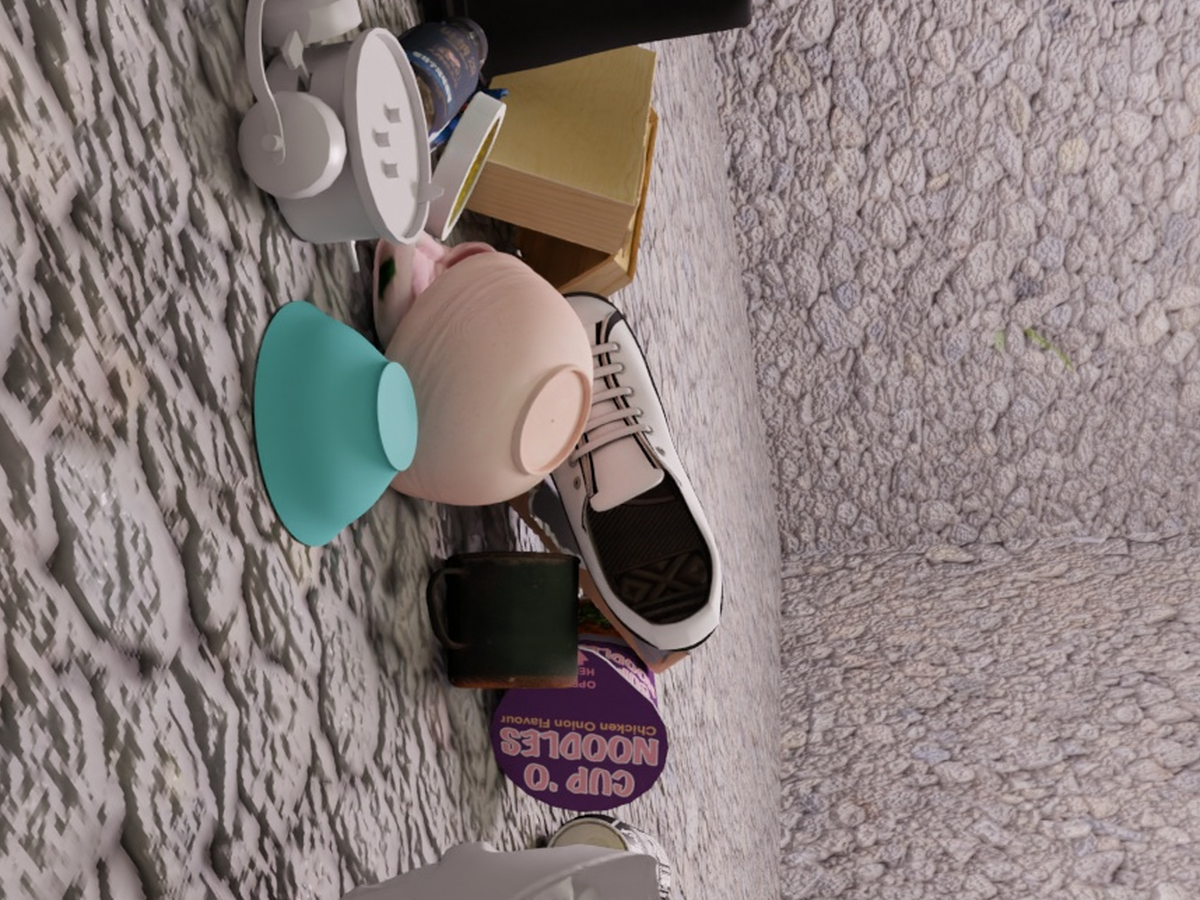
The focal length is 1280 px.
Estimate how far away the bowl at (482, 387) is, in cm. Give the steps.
Opposite edges: (482, 243), (482, 506)
Real size ≈ 15.0 cm
Apparent size = 506 - 243 = 263 px
Depth = focal length * real size / apparent size = 1280 * 15.0 / 263 = 73.0 cm
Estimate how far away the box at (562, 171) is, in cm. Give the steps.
Opposite edges: (562, 61), (564, 293)
Real size ≈ 17.8 cm
Apparent size = sqrt((564 - 562)^2 + (293 - 61)^2) = 232 px
Depth = focal length * real size / apparent size = 1280 * 17.8 / 232 = 98.2 cm
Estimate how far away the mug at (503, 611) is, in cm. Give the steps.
Opposite edges: (428, 618), (578, 618)
Real size ≈ 9.3 cm
Apparent size = 578 - 428 = 150 px
Depth = focal length * real size / apparent size = 1280 * 9.3 / 150 = 79.4 cm
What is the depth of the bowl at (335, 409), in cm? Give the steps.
Opposite edges: (307, 302), (308, 547)
Real size ≈ 12.1 cm
Apparent size = sqrt((308 - 307)^2 + (547 - 302)^2) = 245 px
Depth = focal length * real size / apparent size = 1280 * 12.1 / 245 = 63.2 cm
